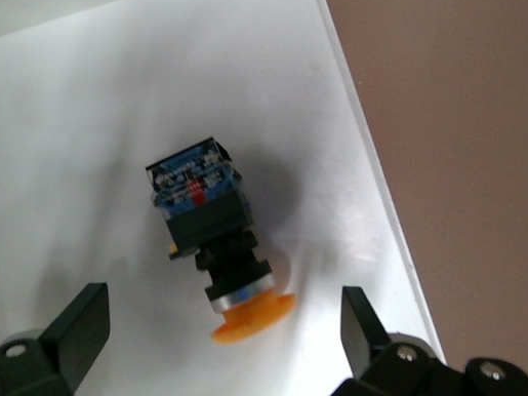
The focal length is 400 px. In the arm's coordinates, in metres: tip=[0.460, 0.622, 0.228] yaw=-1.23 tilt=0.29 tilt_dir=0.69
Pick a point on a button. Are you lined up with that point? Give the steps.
Button: at (213, 230)
Where the gripper would land: (228, 295)
Gap right in the picture ≈ -0.005 m
Gap up in the picture ≈ 0.027 m
Picture right, in the arm's axes = (cos(yaw), sin(yaw)) = (cos(-1.23), sin(-1.23)) = (0.334, -0.942)
Picture up, in the arm's axes = (-sin(yaw), cos(yaw)) = (0.942, 0.334)
Move = gap right × picture right + gap up × picture up = -0.005 × (0.334, -0.942) + 0.027 × (0.942, 0.334) = (0.024, 0.014) m
New position = tip + move = (0.460, 0.622) + (0.024, 0.014) = (0.484, 0.636) m
Distance to move = √(0.024² + 0.014²) = 0.028 m
Lined up (within 0.02 m)? 0.028 ≥ 0.02, so no
